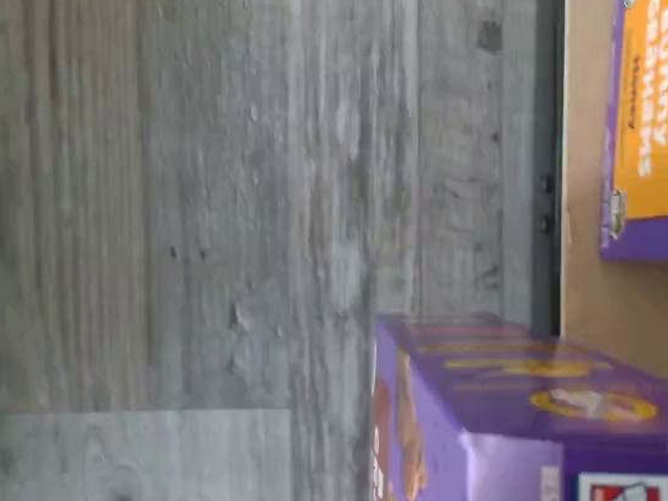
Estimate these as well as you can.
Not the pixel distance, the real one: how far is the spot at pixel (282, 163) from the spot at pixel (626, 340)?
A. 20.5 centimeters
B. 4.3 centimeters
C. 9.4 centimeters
A
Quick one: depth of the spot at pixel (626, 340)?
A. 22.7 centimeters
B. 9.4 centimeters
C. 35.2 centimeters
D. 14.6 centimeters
C
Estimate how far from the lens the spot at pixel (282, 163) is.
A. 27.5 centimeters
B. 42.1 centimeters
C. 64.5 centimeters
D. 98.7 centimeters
B
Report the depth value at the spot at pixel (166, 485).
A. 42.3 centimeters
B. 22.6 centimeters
A
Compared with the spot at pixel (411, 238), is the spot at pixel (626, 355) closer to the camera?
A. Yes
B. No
A
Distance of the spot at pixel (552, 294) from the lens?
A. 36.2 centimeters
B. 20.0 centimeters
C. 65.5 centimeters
A
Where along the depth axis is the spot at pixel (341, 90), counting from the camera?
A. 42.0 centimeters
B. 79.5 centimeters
A
